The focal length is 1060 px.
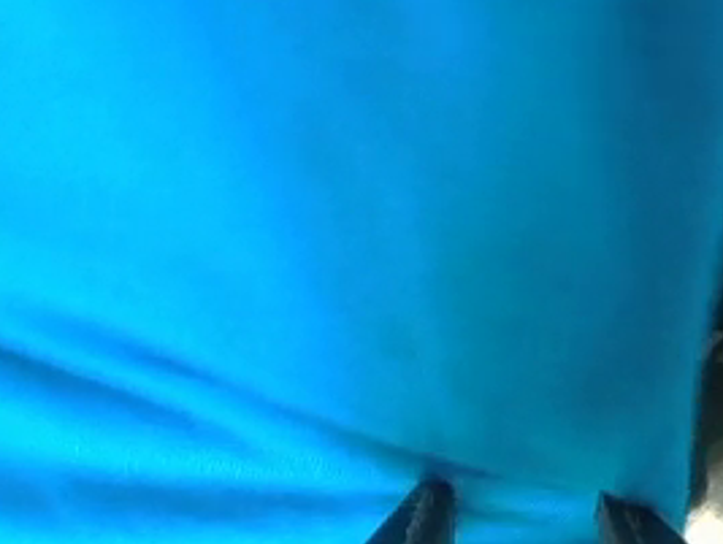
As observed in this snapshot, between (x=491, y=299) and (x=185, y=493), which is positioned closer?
(x=491, y=299)

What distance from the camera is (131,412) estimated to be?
16.0 centimetres

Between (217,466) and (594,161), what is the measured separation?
7.4cm

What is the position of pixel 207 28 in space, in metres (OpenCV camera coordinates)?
(-0.017, -0.028, 0.130)

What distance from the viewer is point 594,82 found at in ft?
0.38

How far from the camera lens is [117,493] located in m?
0.17

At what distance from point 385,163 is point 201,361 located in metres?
0.04

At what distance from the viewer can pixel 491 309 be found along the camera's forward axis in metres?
0.13

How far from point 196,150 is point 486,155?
3.8cm

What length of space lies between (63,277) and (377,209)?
0.05m

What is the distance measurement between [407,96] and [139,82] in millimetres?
35

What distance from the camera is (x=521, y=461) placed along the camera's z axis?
0.467ft

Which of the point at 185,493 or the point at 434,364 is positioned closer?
the point at 434,364

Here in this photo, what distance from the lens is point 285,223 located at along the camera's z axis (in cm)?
13.8

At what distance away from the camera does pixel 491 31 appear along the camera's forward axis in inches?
4.55

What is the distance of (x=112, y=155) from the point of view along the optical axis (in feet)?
0.47

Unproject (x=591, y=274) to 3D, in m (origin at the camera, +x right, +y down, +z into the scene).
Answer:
(0.028, 0.000, 0.126)

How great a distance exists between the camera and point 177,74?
0.14 m

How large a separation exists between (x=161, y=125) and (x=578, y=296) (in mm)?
56

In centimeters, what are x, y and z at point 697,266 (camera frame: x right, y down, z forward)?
(3.9, -0.1, 12.1)
